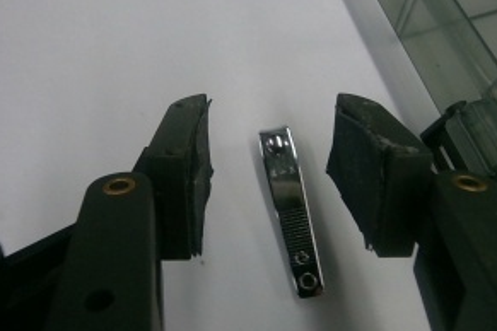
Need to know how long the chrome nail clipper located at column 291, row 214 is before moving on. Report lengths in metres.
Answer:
0.055 m
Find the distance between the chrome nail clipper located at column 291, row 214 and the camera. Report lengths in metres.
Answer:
0.124 m
